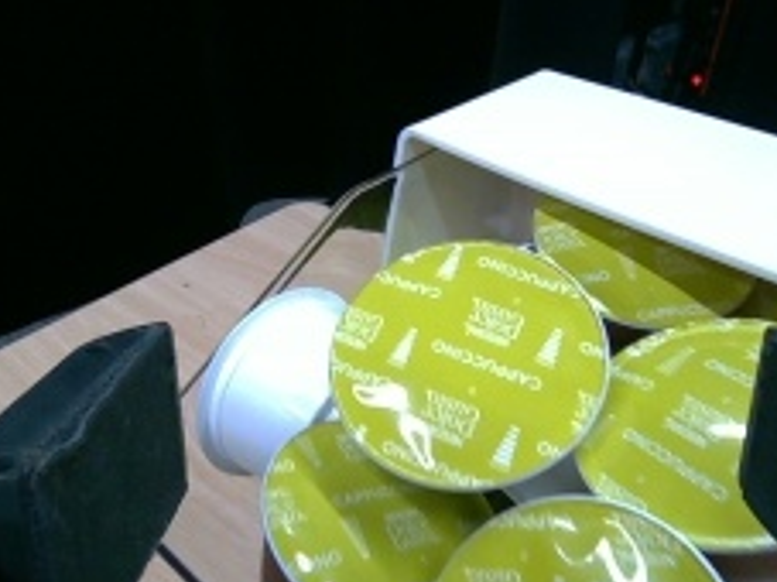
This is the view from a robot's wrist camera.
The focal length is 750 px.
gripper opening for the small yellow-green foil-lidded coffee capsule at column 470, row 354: 52 mm
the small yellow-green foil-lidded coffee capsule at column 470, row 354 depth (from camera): 143 mm
